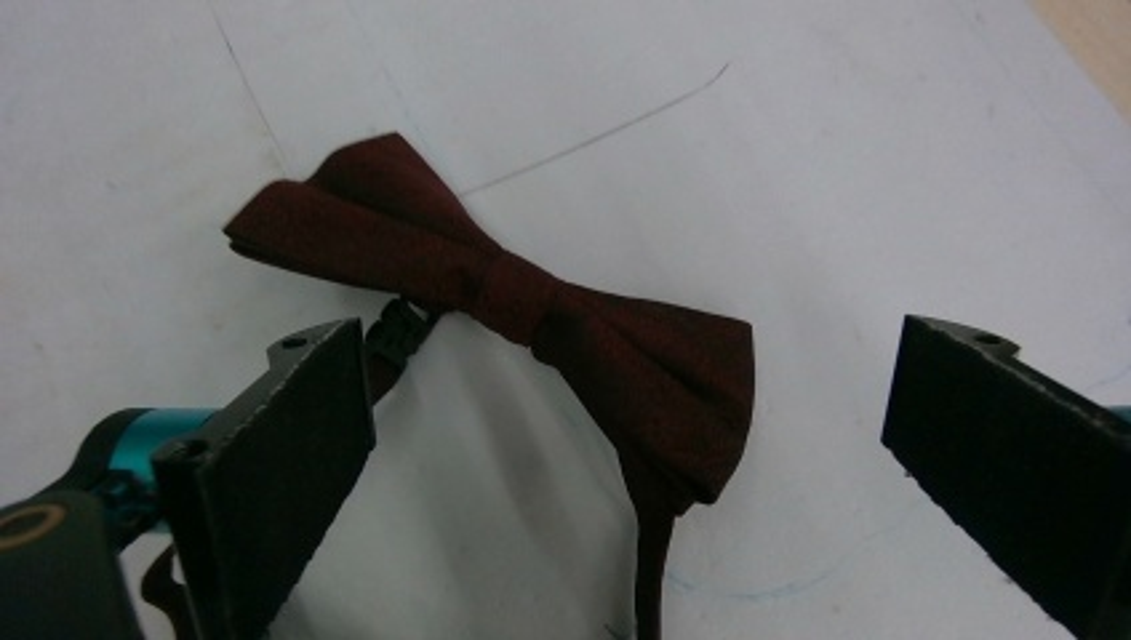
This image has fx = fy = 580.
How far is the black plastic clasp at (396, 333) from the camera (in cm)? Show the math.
Physical span ≈ 1.4 cm
Endpoints: (382, 356), (413, 309)
Apparent span = √((413 − 382)² + (356 − 309)²) = 56 px
Depth = focal length × physical span ÷ apparent span = 580 × 1.4 ÷ 56 = 14.5 cm
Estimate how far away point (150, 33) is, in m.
0.167
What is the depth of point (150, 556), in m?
0.120
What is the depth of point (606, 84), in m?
0.176
